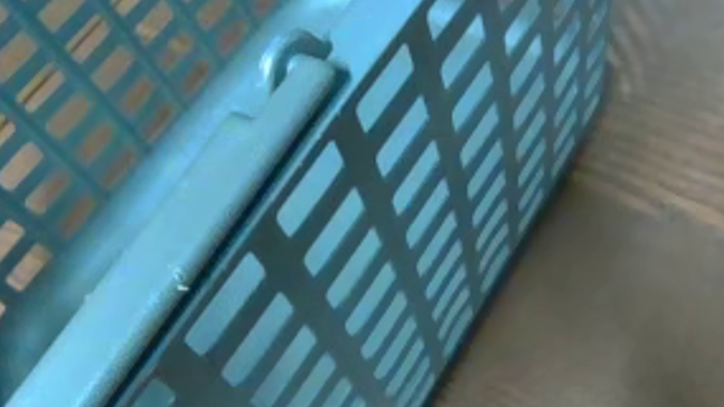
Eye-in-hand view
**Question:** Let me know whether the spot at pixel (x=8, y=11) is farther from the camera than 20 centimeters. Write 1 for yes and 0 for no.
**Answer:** 1

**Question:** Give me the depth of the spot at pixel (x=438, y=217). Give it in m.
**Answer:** Estimated at 0.291 meters.

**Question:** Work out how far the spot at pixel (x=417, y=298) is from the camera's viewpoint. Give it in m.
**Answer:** 0.310 meters.

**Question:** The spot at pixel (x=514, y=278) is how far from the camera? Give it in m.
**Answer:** It's about 0.442 meters away.

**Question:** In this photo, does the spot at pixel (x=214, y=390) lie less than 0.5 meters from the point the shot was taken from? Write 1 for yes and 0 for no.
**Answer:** 1

